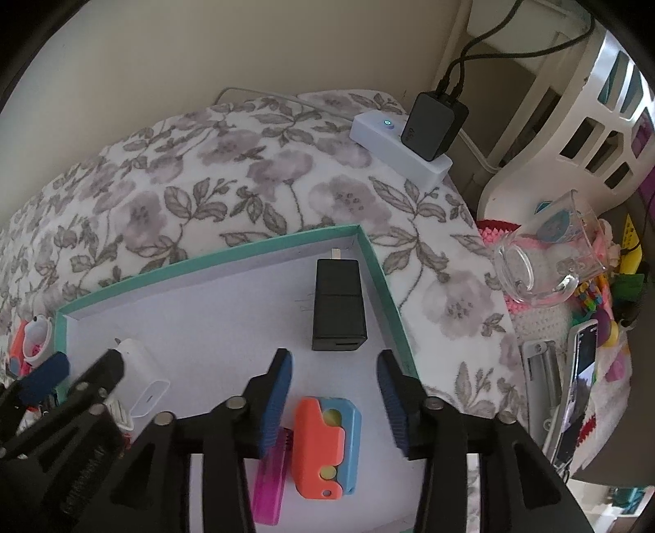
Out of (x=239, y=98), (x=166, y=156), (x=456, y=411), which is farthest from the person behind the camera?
(x=239, y=98)

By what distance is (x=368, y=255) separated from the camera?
17.8 cm

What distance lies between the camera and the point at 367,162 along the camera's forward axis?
0.25 metres

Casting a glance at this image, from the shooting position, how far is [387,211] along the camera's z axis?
0.22 meters

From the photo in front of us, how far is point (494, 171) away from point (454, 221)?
0.443 feet

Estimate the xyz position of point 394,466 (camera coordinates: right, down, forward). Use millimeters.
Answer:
(45, 128, 145)

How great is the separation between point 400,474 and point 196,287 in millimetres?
212

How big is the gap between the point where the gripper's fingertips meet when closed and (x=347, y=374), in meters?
0.05

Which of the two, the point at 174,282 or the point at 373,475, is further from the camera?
the point at 174,282

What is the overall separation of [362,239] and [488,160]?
0.835 ft

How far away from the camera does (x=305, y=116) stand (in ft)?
0.89

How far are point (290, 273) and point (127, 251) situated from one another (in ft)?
0.56

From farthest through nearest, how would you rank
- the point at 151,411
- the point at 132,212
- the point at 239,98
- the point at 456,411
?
1. the point at 239,98
2. the point at 132,212
3. the point at 151,411
4. the point at 456,411

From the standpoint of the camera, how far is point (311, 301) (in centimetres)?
18.4

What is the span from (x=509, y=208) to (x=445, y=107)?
5.89 inches

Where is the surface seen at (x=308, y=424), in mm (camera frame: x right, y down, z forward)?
(-14, 80, 133)

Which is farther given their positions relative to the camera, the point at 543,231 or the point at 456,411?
the point at 543,231

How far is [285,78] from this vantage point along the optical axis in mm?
295

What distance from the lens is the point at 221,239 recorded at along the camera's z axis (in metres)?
0.20

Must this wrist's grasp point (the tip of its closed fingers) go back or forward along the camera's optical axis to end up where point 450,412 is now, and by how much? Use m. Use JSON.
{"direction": "back", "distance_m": 0.061}

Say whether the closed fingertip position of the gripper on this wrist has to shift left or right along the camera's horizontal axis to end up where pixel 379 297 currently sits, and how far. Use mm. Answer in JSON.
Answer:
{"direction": "right", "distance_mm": 33}

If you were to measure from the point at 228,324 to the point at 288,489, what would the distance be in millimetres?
129

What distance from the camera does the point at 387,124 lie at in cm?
23.4

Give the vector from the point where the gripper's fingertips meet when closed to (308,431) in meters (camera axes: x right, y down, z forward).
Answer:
(-0.015, 0.048, 0.002)

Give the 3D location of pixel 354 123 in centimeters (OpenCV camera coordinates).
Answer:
(2.6, -18.8, 24.1)

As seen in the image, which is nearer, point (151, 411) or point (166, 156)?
point (151, 411)

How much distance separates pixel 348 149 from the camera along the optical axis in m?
0.25
